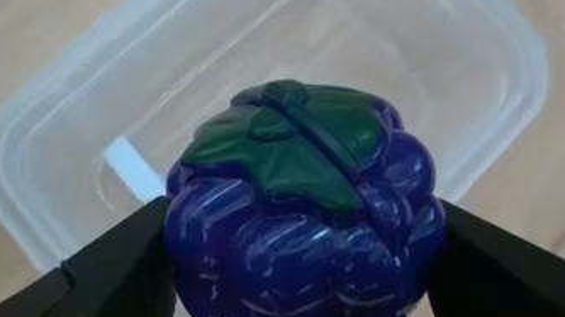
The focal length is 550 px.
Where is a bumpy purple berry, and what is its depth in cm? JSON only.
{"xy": [304, 253], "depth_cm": 7.2}
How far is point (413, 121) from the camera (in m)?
0.232
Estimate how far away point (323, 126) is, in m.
0.084
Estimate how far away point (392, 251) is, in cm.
7.5
